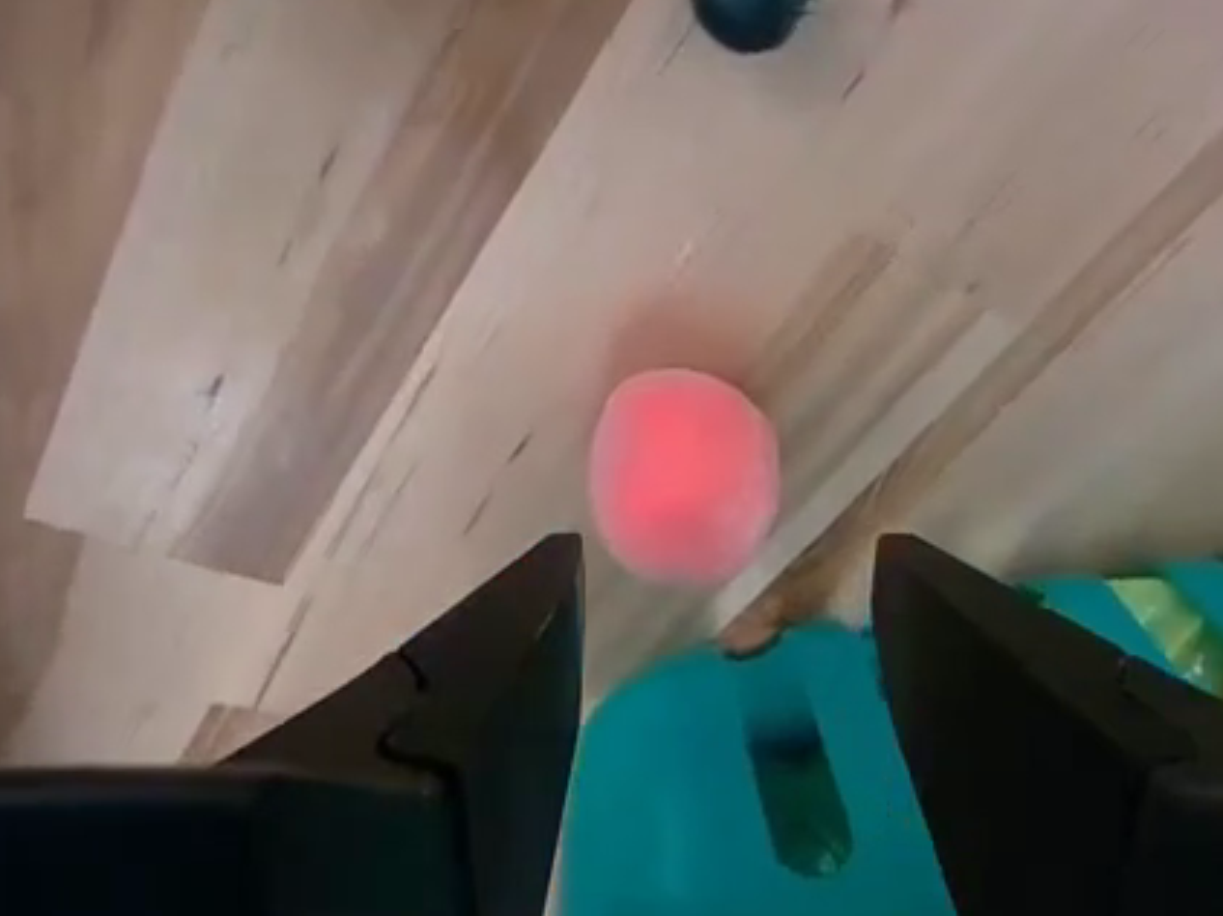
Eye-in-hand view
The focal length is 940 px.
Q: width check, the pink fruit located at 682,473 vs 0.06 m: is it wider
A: no
